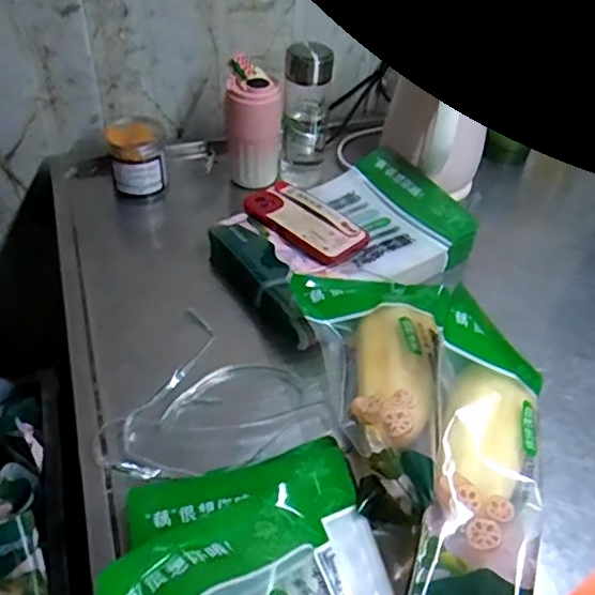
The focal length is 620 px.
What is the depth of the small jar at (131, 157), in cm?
88.1
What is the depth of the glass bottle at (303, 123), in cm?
89.5
